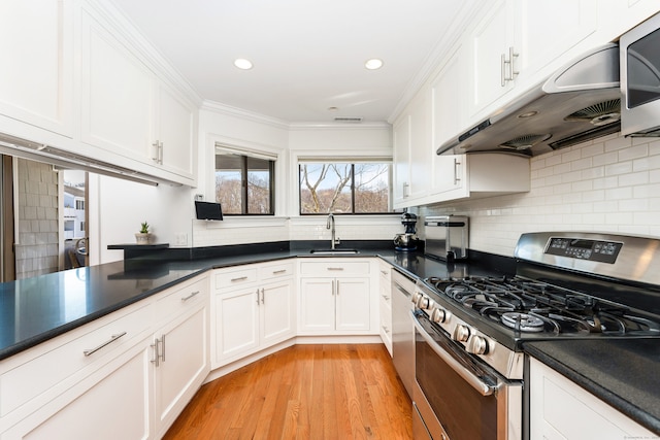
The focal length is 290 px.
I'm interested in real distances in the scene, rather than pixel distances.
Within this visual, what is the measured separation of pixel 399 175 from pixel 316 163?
1024 mm

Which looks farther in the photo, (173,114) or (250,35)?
(173,114)

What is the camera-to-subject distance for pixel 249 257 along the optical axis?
279 cm

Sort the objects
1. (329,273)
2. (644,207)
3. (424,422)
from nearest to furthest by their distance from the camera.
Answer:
(644,207) < (424,422) < (329,273)

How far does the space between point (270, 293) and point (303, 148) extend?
1738mm

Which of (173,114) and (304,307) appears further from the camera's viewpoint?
(304,307)

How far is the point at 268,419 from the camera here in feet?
6.02

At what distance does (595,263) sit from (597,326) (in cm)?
46

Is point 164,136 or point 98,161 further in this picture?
point 164,136

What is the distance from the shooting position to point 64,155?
1.39 meters

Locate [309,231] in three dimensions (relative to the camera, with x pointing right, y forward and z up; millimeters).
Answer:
(-240, 3482, -135)

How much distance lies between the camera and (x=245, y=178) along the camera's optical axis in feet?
10.5

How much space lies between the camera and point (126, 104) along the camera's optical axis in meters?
1.75

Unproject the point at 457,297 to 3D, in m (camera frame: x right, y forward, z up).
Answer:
(0.54, 1.24, -0.33)

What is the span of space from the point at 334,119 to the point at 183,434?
119 inches

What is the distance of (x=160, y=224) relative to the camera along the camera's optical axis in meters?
2.70

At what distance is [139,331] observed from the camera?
1380 mm

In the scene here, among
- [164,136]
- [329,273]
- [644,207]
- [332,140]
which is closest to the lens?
[644,207]

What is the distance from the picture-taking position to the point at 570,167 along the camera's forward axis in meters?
1.45

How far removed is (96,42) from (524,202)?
253cm

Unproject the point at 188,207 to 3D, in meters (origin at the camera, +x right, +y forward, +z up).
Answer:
(-1.31, 2.69, 0.11)

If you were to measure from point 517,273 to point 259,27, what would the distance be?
209 cm

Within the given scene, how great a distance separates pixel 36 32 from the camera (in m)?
1.16
